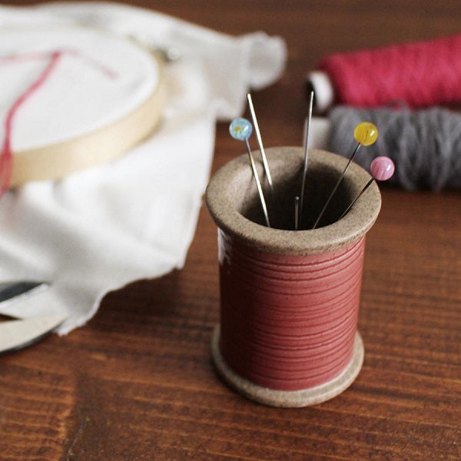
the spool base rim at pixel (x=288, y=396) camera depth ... 27 cm
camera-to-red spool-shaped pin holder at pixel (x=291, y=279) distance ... 25 cm
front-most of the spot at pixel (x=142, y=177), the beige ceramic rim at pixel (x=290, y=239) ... the beige ceramic rim at pixel (x=290, y=239)
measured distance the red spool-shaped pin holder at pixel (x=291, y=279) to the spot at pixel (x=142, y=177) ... 12 cm
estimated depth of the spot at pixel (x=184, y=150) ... 37 cm
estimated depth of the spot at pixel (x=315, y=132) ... 36 cm
